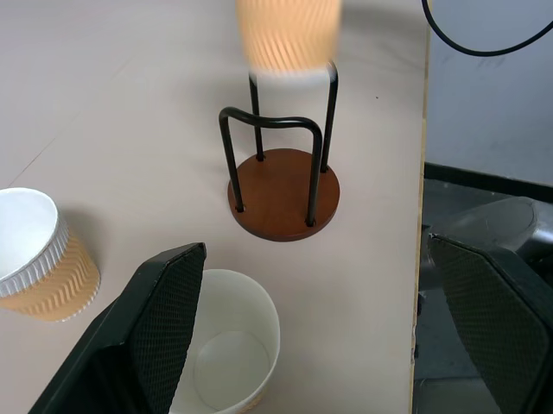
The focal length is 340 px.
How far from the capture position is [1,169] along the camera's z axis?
33.5 cm

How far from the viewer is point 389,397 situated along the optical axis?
0.749 ft

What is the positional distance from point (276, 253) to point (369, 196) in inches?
3.90

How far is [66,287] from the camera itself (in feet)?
0.711

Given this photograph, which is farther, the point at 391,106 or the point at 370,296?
the point at 391,106

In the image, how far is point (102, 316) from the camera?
0.218 ft

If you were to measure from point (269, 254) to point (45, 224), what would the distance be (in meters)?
0.160

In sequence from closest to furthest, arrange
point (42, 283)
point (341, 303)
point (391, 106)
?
1. point (42, 283)
2. point (341, 303)
3. point (391, 106)

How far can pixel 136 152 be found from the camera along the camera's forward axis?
0.343 meters

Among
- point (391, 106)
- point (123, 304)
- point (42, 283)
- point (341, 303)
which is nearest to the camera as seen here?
point (123, 304)

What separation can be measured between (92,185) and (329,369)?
0.877ft

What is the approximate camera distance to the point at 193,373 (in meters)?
0.227

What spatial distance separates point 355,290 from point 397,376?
0.066m

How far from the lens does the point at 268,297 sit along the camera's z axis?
0.603ft

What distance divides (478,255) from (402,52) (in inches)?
16.10

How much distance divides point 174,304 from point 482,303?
0.071 metres

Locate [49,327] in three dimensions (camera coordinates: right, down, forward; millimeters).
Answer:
(-169, 89, 250)

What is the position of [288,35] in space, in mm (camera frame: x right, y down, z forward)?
(6, -95, 186)

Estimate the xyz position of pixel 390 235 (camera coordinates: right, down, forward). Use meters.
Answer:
(0.096, 0.023, 0.287)

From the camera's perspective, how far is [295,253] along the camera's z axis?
0.283 metres

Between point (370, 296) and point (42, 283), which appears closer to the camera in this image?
point (42, 283)

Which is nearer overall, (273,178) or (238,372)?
(238,372)

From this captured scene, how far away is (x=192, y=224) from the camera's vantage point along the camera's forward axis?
29.7cm
